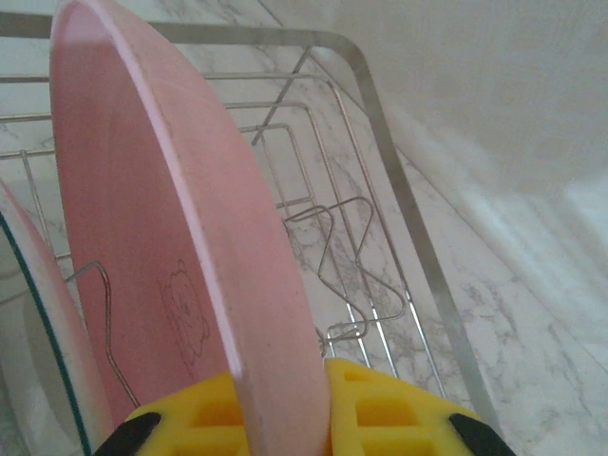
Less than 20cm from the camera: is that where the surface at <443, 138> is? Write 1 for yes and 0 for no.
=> 0
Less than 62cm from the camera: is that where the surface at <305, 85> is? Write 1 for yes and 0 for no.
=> 1
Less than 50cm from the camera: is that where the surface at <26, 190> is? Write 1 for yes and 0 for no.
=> 1
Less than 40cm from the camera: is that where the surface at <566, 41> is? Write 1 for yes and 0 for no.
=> 1
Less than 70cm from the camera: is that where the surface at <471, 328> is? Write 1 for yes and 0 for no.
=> 1
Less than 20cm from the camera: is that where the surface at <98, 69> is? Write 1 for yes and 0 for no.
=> 1
